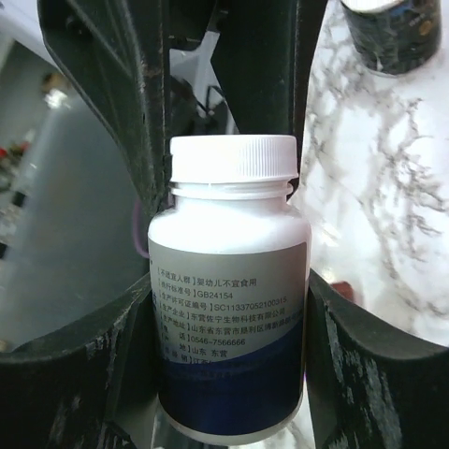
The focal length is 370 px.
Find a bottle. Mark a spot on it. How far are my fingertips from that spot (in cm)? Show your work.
Where the fingertips would meet: pixel (234, 275), depth ≈ 14.9 cm
Bottle: pixel (228, 318), depth ≈ 9.5 cm
Ahead = object depth - fingertip depth = 9.5 - 14.9 = -5.4 cm
Right of the fingertips ≈ 0.1 cm
Down from the fingertips ≈ 0.4 cm
Distance = sqrt(ahead^2 + right^2 + down^2) = sqrt((-5.4)^2 + 0.1^2 + 0.4^2) = 5.4 cm
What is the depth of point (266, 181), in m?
0.094
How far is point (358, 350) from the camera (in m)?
0.069
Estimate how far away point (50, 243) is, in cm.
66.3
